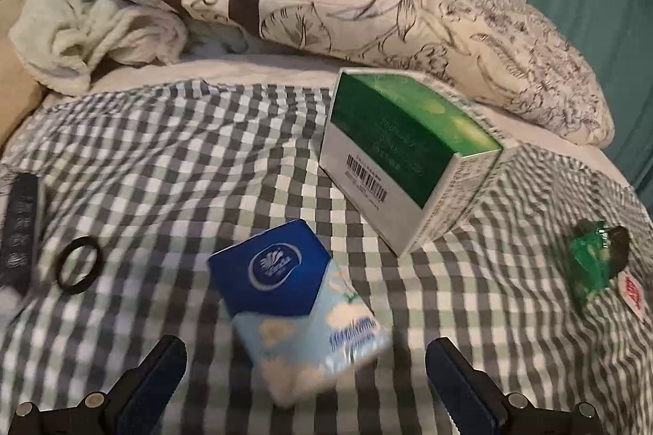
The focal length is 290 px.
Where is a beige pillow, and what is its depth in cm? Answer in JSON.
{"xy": [428, 22], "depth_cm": 24.3}
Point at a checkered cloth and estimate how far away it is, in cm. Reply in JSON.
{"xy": [173, 174], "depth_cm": 18.3}
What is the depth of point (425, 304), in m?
0.145
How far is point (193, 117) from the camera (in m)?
0.221
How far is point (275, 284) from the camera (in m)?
0.120
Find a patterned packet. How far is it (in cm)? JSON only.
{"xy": [302, 323], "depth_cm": 11.1}
